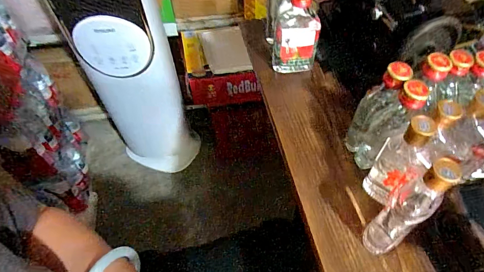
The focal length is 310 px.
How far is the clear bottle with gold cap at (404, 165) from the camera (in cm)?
34.8
